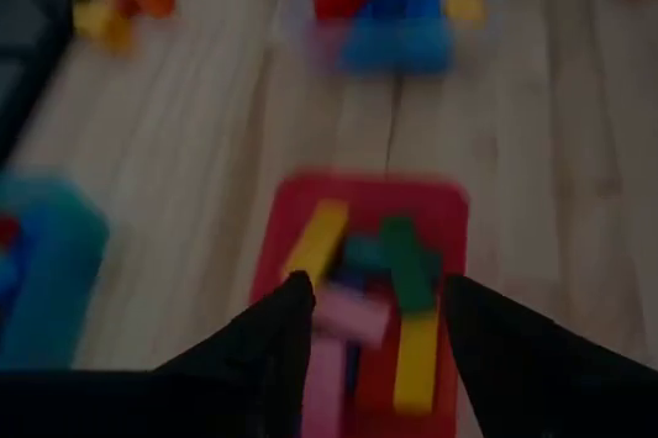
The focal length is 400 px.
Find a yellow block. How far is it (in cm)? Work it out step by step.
Location: (414, 384)
Endpoints: (412, 414), (420, 314)
Apparent size = √((420 - 412)² + (414 - 314)²) = 100 px
Real size ≈ 6.2 cm
Distance = focal length · real size / apparent size = 400 · 6.2 / 100 = 24.8 cm
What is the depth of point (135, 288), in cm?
32.9
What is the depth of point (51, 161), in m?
0.401
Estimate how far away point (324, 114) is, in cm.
37.3
